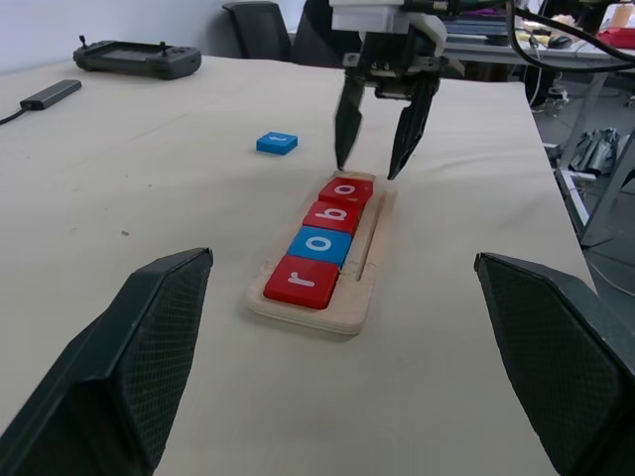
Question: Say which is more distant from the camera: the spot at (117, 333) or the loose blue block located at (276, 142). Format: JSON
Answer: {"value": "loose blue block located at (276, 142)"}

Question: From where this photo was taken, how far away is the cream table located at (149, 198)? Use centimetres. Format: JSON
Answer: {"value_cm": 29.4}

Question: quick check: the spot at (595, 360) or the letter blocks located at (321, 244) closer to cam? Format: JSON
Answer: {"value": "spot at (595, 360)"}

